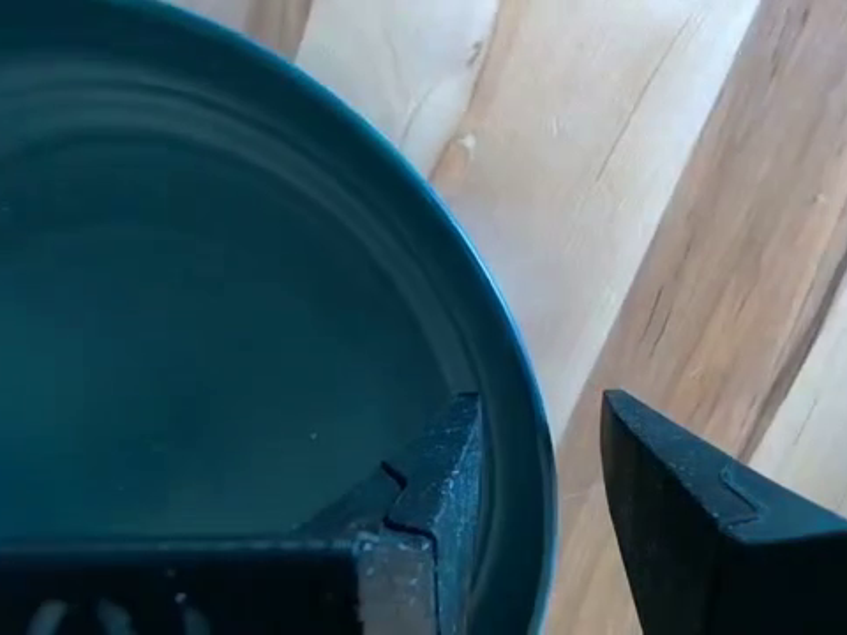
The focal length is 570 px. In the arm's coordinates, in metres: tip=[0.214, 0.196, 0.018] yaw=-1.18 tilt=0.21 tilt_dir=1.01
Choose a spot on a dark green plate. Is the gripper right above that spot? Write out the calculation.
Dark green plate: pixel (126, 300)
Spot straight below the gripper: (546, 371)
Gap right in the image ≈ -0.106 m
Gap up in the image ≈ 0.016 m
Image right, in the arm's axes = (cos(yaw), sin(yaw)) = (cos(-1.18), sin(-1.18)) = (0.381, -0.925)
Image up, in the arm's axes = (-sin(yaw), cos(yaw)) = (0.925, 0.381)
Move = gap right * image right + gap up * image up = -0.106 * (0.381, -0.925) + 0.016 * (0.925, 0.381) = (-0.026, 0.104) m
Target = tip + move = (0.214, 0.196) + (-0.026, 0.104) = (0.188, 0.300) m
Distance to move = sqrt((-0.026)^2 + 0.104^2) = 0.107 m
Lined up (within 0.02 m)? 0.107 >= 0.02, so no
